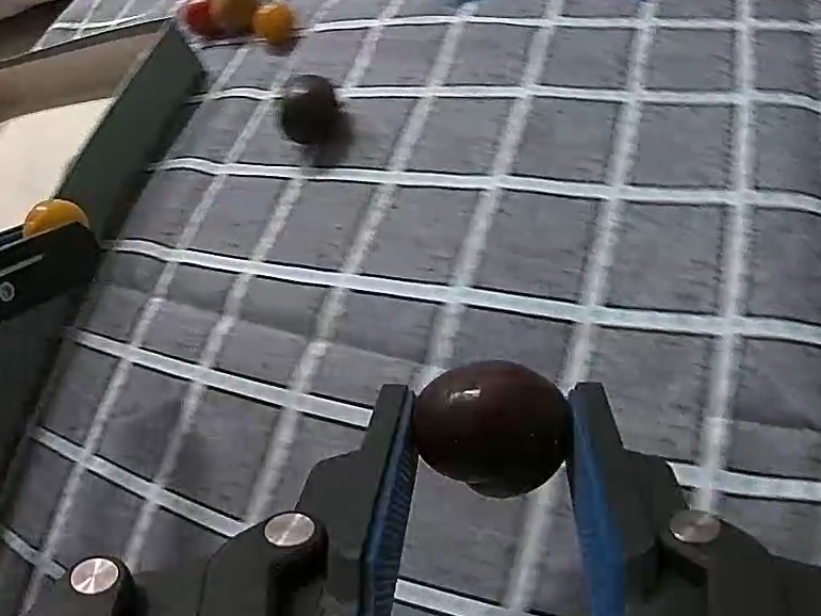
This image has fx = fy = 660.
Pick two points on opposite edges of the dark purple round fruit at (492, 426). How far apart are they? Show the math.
Physical size ≈ 2.4 cm
Edge pixels: (465, 484), (522, 365)
Apparent size = √((522 - 465)² + (484 - 365)²) = 132 px
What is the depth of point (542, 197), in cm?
20.7
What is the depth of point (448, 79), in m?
0.251
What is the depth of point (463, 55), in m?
0.257
